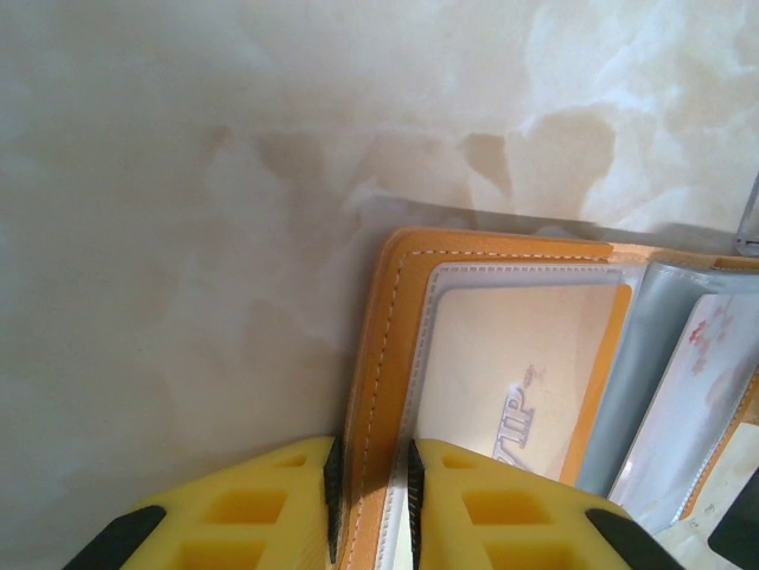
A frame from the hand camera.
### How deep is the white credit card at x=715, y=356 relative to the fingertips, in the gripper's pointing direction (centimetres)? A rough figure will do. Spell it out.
Four centimetres.

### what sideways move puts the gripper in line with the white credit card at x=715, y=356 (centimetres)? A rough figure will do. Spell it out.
Right by nine centimetres.

